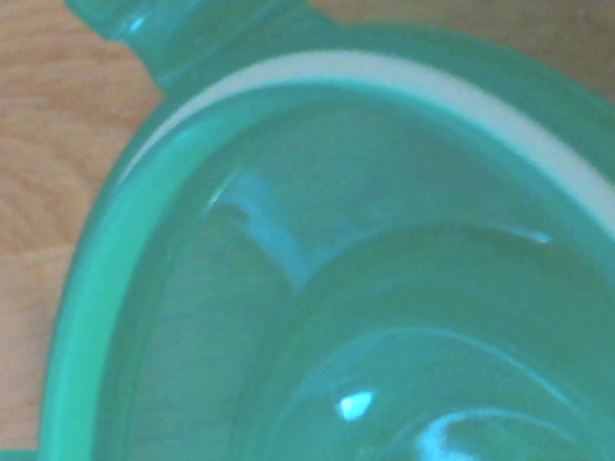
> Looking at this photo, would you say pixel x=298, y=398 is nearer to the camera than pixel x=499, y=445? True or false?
false
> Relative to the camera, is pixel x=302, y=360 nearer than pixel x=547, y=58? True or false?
false
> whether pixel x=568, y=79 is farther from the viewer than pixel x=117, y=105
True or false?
false
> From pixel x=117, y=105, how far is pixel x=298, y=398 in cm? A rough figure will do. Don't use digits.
seven centimetres
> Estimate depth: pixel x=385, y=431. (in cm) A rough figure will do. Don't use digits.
eighteen centimetres
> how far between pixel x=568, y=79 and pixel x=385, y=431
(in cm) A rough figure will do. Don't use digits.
five centimetres
